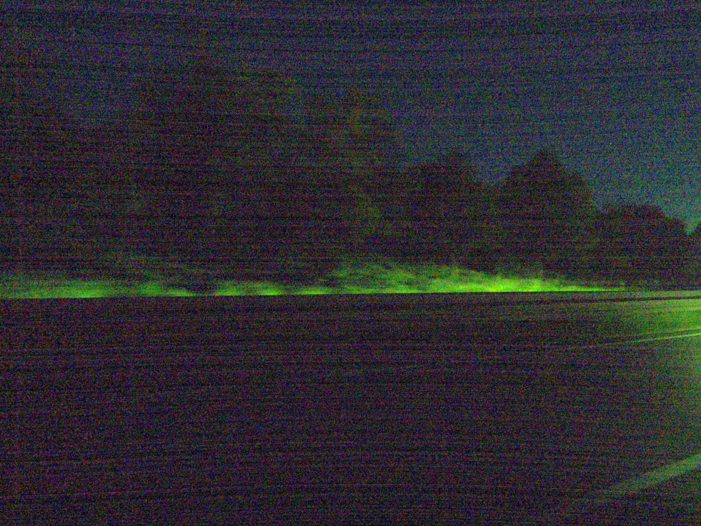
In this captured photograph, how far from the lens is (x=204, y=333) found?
5937 millimetres

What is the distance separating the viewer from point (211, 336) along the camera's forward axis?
237 inches

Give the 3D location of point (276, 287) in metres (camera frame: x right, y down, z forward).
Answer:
(-4.16, 1.32, 24.90)

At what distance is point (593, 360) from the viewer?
21.9ft

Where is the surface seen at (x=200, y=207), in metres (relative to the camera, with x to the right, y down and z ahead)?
(-11.30, -4.02, 33.50)

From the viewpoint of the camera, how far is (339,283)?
28.8m

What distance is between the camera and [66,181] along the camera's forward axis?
3516 centimetres

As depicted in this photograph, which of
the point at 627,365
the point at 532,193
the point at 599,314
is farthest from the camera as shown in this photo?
the point at 532,193

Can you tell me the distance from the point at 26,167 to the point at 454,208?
33369 millimetres

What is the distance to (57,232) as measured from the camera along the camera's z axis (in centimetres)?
2829

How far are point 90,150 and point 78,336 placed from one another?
3447 centimetres

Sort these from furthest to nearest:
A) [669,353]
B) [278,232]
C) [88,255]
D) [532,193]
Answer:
[532,193]
[278,232]
[88,255]
[669,353]

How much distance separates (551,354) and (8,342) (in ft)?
24.6

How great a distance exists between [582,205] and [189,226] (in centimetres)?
3569

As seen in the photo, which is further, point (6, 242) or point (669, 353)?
point (6, 242)

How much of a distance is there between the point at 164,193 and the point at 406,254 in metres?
26.0

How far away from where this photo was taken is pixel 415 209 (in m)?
48.1

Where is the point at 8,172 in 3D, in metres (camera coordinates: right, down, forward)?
(-22.81, -5.82, 30.59)

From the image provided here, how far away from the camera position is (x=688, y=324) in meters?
10.7

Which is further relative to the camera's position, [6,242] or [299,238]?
[299,238]

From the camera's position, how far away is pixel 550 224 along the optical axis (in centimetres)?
4428

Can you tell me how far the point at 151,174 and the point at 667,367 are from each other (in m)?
34.9

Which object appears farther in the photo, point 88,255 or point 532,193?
point 532,193
